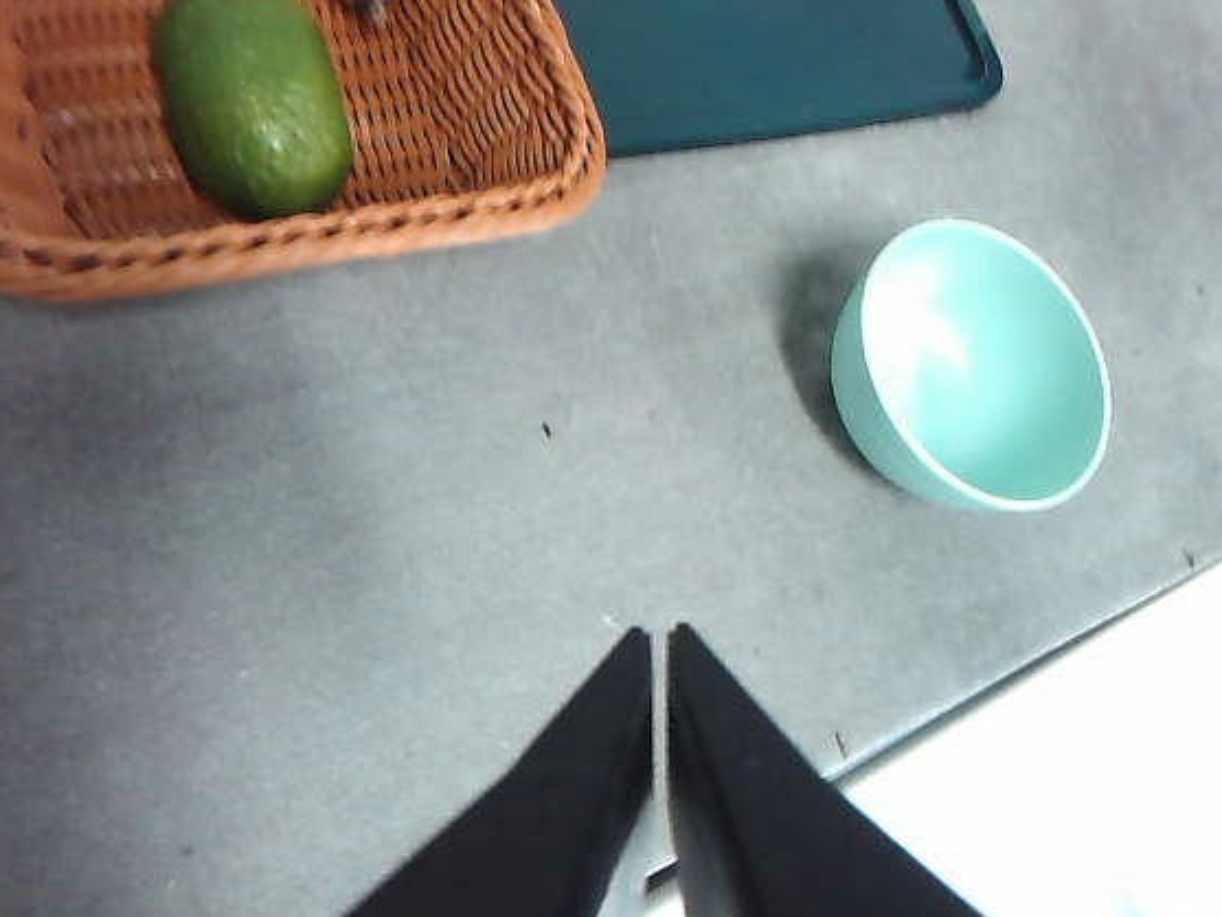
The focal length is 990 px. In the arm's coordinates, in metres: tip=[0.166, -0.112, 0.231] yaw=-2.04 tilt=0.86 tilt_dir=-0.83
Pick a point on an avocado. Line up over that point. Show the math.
Avocado: at (253, 91)
Where the gripper would land: (404, 788)
Error right in the image ≈ -0.073 m
Error up in the image ≈ 0.184 m
Image right, in the arm's axes = (cos(yaw), sin(yaw)) = (cos(-2.04), sin(-2.04)) = (-0.452, -0.892)
Image up, in the arm's axes = (-sin(yaw), cos(yaw)) = (0.892, -0.452)
Move = error right · image right + error up · image up = -0.073 · (-0.452, -0.892) + 0.184 · (0.892, -0.452) = (0.197, -0.018) m
New position = tip + move = (0.166, -0.112) + (0.197, -0.018) = (0.363, -0.130) m
Length of the move = √(0.197² + (-0.018)²) = 0.198 m
Already lined up (within 0.02 m)? 0.198 ≥ 0.02, so no
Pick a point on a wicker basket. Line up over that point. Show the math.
Wicker basket: at (518, 172)
Where the gripper would land: (404, 788)
Error right in the image ≈ 0.011 m
Error up in the image ≈ 0.196 m
Image right, in the arm's axes = (cos(yaw), sin(yaw)) = (cos(-2.04), sin(-2.04)) = (-0.452, -0.892)
Image up, in the arm's axes = (-sin(yaw), cos(yaw)) = (0.892, -0.452)
Move = error right · image right + error up · image up = 0.011 · (-0.452, -0.892) + 0.196 · (0.892, -0.452) = (0.170, -0.098) m
New position = tip + move = (0.166, -0.112) + (0.170, -0.098) = (0.336, -0.210) m
Length of the move = √(0.170² + (-0.098)²) = 0.196 m
Already lined up (within 0.02 m)? 0.196 ≥ 0.02, so no
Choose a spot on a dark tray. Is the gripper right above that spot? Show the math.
Dark tray: at (744, 9)
Where the gripper would land: (404, 788)
Error right in the image ≈ 0.120 m
Error up in the image ≈ 0.347 m
Image right, in the arm's axes = (cos(yaw), sin(yaw)) = (cos(-2.04), sin(-2.04)) = (-0.452, -0.892)
Image up, in the arm's axes = (-sin(yaw), cos(yaw)) = (0.892, -0.452)
Move = error right · image right + error up · image up = 0.120 · (-0.452, -0.892) + 0.347 · (0.892, -0.452) = (0.255, -0.264) m
New position = tip + move = (0.166, -0.112) + (0.255, -0.264) = (0.421, -0.376) m
Length of the move = √(0.255² + (-0.264)²) = 0.367 m
Lined up (within 0.02 m)? 0.367 ≥ 0.02, so no
